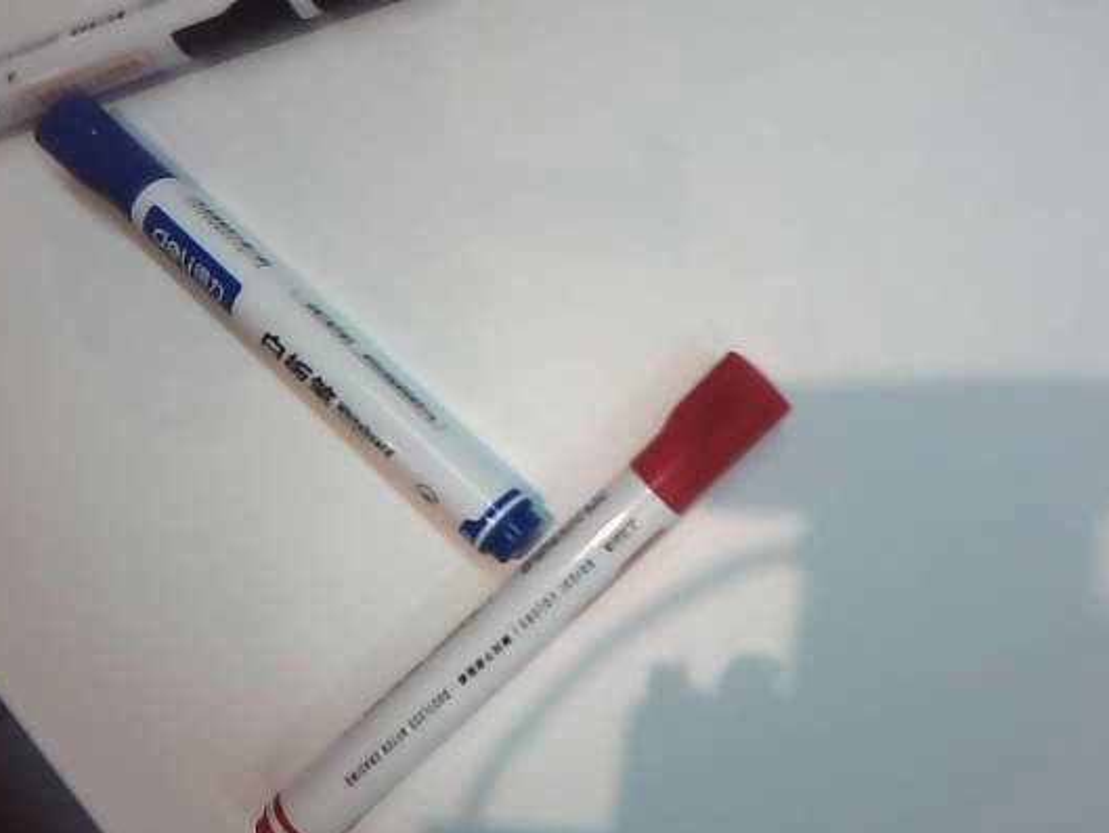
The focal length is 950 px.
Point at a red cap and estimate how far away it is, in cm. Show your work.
Position in the image: (734, 408)
Edges: (651, 488), (764, 376)
Size in pixels = √((764 - 651)² + (488 - 376)²) = 159 px
Real size ≈ 3.1 cm
Depth = focal length · real size / size in pixels = 950 · 3.1 / 159 = 18.5 cm
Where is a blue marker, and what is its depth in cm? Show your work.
Position in the image: (300, 336)
Edges: (51, 111), (529, 545)
Size in pixels = √((529 - 51)² + (545 - 111)²) = 646 px
Real size ≈ 14.7 cm
Depth = focal length · real size / size in pixels = 950 · 14.7 / 646 = 21.6 cm
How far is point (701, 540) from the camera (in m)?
0.200
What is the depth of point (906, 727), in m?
0.192
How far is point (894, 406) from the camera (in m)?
0.193
